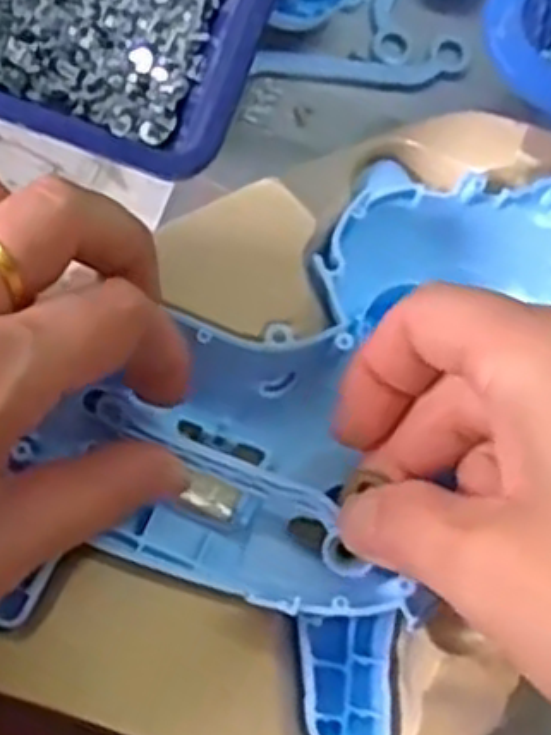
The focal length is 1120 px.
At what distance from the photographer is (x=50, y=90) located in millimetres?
335

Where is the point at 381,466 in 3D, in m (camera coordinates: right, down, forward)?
(0.026, 0.024, 0.285)

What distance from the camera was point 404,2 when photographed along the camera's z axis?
36.4cm

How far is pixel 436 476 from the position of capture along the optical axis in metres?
0.281

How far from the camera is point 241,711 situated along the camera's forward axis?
0.292 m

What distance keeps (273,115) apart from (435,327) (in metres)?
0.126

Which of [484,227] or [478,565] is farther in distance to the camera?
[484,227]

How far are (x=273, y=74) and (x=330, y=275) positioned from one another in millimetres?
92

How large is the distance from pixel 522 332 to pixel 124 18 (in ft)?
0.548

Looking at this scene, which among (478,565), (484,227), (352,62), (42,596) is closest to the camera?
(478,565)

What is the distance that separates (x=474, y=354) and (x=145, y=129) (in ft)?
0.445

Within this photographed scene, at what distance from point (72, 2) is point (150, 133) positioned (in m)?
0.049

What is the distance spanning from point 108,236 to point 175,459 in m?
0.064

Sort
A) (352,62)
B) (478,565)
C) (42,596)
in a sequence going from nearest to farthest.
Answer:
(478,565) < (42,596) < (352,62)

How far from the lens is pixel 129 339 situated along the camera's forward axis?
0.251 metres

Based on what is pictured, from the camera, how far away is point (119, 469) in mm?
277

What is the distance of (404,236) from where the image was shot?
0.325 metres

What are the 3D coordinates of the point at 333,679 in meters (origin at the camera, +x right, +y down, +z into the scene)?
(0.014, 0.081, 0.306)

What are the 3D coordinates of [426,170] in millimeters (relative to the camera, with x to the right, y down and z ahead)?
(43, -57, 328)

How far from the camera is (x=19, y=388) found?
0.748 ft

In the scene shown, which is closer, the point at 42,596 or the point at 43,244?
the point at 43,244

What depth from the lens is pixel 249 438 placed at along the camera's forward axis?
0.312 metres

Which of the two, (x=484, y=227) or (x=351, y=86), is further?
(x=351, y=86)
